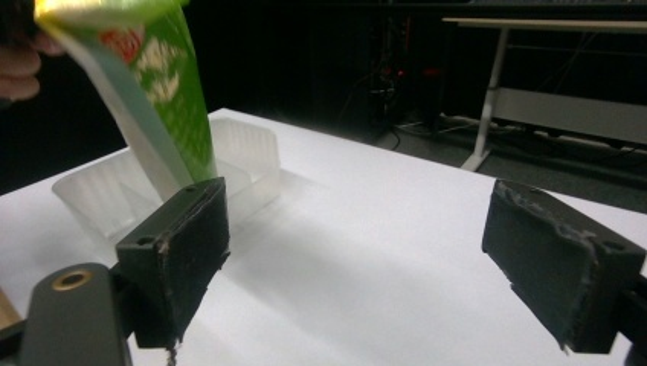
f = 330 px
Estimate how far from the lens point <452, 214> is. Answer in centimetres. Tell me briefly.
Approximately 42.8 cm.
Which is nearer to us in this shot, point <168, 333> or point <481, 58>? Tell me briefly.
Point <168, 333>, it seems.
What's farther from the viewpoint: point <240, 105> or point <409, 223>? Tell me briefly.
I think point <240, 105>.
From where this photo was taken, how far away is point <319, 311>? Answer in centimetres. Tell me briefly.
Approximately 31.7 cm.
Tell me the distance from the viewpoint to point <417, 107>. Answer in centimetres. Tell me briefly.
Approximately 213.2 cm.
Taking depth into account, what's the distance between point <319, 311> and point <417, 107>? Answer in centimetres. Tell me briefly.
About 200.9 cm apart.
